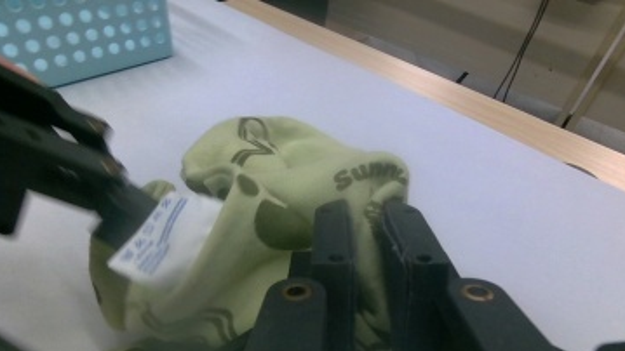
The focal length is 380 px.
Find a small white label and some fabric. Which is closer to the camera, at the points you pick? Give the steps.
Small white label: pixel (154, 259), depth: about 10.1 cm
Fabric: pixel (263, 162), depth: about 12.5 cm
Comparison: 10.1 < 12.5
Closer: small white label
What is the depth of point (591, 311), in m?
0.21
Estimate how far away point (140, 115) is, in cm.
31.2
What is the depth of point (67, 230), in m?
0.22
